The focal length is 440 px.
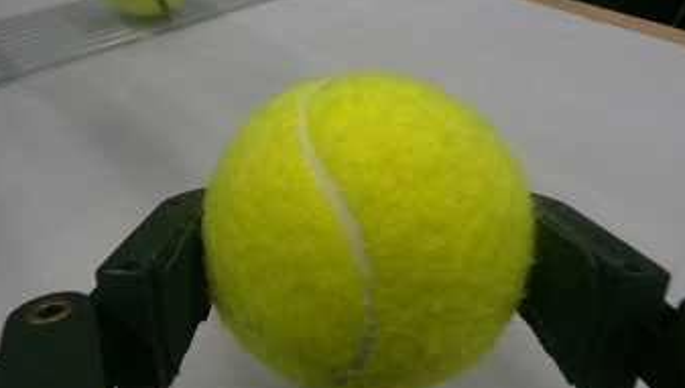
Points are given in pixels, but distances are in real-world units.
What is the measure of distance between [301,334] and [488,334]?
0.03 m

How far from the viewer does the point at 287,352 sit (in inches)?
2.98

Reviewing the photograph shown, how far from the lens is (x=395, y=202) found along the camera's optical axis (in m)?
0.07

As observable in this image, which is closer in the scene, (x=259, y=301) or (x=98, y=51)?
(x=259, y=301)

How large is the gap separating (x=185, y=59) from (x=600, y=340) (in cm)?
27.2

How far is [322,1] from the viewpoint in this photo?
36.4 cm

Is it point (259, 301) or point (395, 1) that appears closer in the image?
point (259, 301)

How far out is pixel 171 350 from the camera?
70mm

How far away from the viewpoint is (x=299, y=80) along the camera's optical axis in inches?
10.42

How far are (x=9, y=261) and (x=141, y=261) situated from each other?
0.416 ft

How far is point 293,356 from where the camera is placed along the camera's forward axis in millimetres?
76

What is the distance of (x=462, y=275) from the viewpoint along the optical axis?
73 millimetres

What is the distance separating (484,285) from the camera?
7.5 cm

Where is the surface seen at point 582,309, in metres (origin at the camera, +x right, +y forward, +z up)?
(0.040, 0.075, -0.019)

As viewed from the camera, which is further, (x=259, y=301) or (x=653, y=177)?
(x=653, y=177)

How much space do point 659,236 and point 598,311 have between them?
0.14 meters

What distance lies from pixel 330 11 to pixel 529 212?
11.98 inches

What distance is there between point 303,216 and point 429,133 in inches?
1.00

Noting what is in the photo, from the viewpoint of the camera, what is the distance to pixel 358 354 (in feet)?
0.24

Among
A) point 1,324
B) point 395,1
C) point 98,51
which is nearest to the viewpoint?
point 1,324

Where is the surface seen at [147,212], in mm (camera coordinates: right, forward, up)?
(-80, 178, -8)

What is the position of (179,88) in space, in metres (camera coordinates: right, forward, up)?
(-0.093, 0.251, 0.061)

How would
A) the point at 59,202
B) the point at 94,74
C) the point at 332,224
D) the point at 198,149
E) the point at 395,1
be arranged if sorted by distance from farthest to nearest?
the point at 395,1, the point at 94,74, the point at 198,149, the point at 59,202, the point at 332,224
